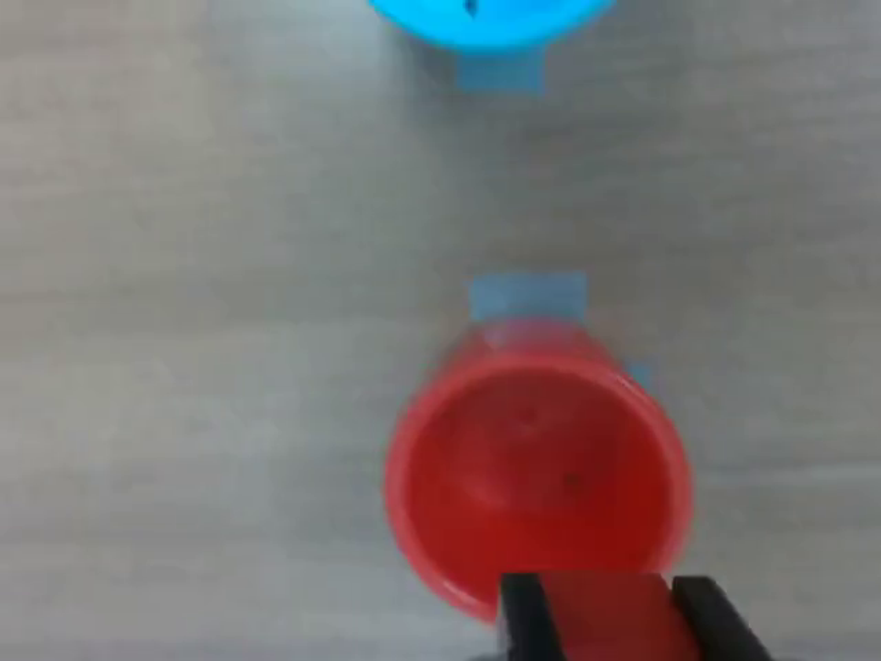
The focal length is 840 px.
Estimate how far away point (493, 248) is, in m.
0.318
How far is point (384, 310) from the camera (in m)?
0.328
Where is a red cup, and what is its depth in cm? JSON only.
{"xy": [533, 462], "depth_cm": 32.9}
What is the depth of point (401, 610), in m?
0.364
